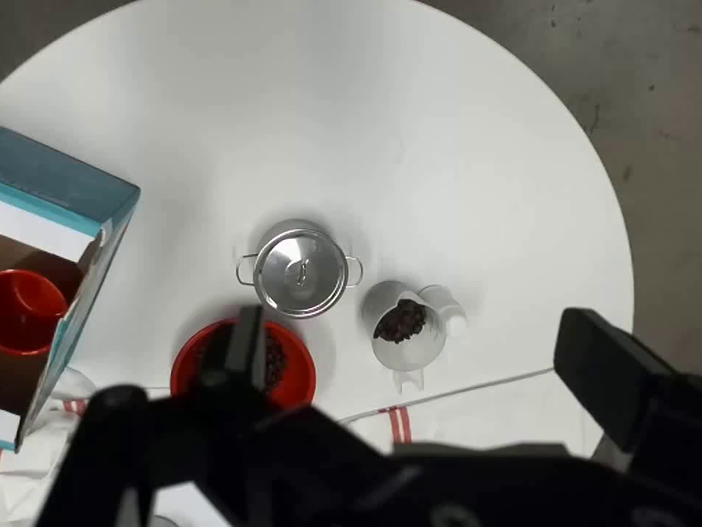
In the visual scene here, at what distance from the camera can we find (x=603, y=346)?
0.474 ft

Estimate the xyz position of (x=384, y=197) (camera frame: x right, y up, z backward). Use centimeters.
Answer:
(3.7, 7.5, -61.4)

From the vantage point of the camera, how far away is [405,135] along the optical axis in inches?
23.52

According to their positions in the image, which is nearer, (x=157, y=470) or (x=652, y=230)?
(x=157, y=470)

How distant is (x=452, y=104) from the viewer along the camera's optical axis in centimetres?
59.8

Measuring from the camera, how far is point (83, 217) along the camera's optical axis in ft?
1.351

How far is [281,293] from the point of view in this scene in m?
0.568

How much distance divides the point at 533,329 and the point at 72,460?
2.236 ft

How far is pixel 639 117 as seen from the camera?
149.4 centimetres

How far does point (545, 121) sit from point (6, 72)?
45.30 inches

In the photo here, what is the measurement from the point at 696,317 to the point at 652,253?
28.1cm

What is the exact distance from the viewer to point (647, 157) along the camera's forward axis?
153.4 cm

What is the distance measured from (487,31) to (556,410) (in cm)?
96.8

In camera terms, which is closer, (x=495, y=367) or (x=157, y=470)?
(x=157, y=470)

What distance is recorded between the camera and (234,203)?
0.582m

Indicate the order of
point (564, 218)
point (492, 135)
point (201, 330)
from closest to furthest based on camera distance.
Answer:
point (201, 330)
point (492, 135)
point (564, 218)

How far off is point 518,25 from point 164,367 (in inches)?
47.02

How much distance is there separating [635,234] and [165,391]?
1432mm

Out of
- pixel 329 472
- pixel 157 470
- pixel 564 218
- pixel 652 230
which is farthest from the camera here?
pixel 652 230

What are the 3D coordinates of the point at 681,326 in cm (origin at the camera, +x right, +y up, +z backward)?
(100.4, -19.2, -173.0)

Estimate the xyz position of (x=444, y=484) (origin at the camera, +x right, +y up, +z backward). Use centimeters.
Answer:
(1.4, -3.3, -8.2)

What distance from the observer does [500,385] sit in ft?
2.379

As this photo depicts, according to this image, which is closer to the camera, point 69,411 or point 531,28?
point 69,411
